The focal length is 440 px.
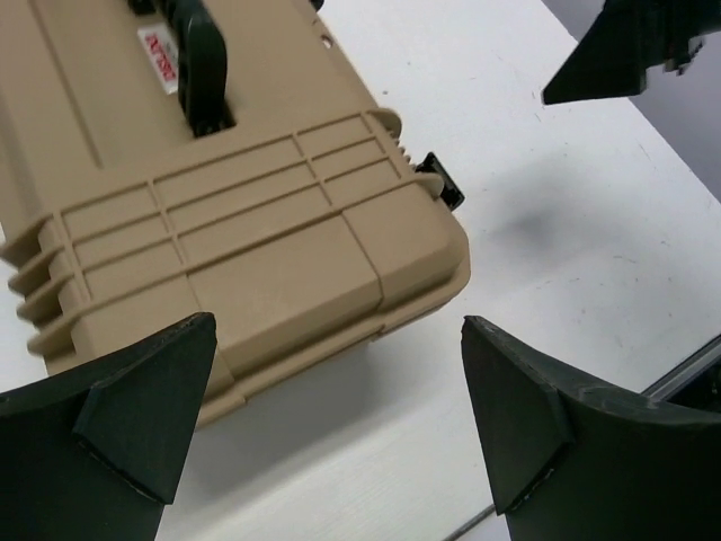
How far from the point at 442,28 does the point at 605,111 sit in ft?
0.93

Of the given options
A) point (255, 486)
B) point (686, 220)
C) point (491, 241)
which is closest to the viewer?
point (255, 486)

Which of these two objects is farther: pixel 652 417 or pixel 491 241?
pixel 491 241

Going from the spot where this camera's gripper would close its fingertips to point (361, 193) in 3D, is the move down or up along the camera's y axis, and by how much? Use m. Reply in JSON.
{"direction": "up", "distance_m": 0.063}

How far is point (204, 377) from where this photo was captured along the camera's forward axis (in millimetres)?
140

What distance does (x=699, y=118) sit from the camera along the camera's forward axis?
67.1 centimetres

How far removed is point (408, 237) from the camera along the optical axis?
0.25 metres

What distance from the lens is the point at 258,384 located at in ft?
0.76

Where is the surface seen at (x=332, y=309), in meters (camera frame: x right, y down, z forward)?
(-0.010, 0.018, 0.230)

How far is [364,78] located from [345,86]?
354 mm

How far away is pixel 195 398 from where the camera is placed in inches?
5.24

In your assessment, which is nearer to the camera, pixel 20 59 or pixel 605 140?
pixel 20 59

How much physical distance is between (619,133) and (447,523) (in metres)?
0.60

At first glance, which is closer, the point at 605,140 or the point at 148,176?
the point at 148,176

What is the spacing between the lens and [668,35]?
0.31 m

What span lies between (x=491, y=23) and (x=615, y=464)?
79.9 centimetres

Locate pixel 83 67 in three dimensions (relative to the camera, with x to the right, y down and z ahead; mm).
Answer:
(-162, -126, 265)

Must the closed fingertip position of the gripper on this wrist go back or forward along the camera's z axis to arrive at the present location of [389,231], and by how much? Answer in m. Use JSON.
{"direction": "forward", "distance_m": 0.098}

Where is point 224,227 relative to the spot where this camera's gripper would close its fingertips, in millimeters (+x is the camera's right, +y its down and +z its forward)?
(-61, -42, 82)

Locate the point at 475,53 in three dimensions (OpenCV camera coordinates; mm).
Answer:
(189, -336, 668)

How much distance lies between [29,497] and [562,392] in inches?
3.54

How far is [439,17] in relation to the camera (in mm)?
685

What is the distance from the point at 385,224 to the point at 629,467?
199mm

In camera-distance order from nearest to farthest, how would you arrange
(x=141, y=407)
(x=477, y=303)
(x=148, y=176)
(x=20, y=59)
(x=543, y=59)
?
1. (x=141, y=407)
2. (x=148, y=176)
3. (x=20, y=59)
4. (x=477, y=303)
5. (x=543, y=59)

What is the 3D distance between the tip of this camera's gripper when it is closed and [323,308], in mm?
79

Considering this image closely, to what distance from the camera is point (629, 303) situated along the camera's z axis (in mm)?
539

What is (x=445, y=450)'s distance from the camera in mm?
424
